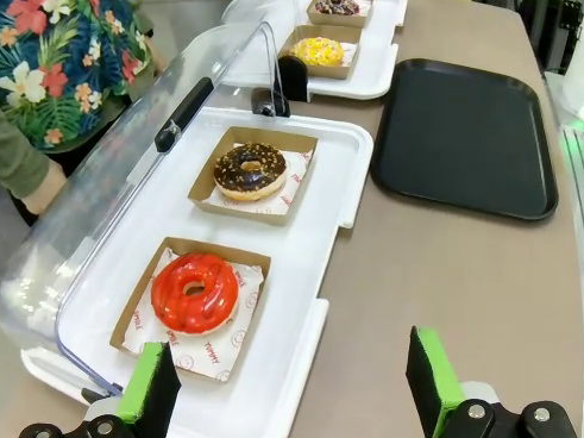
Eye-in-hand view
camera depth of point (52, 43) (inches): 22
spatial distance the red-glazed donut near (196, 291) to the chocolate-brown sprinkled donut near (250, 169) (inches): 7
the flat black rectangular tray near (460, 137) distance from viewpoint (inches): 24
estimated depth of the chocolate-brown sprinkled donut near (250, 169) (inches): 21
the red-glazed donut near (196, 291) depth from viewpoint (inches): 17
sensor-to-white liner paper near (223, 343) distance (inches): 17
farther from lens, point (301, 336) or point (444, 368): point (301, 336)
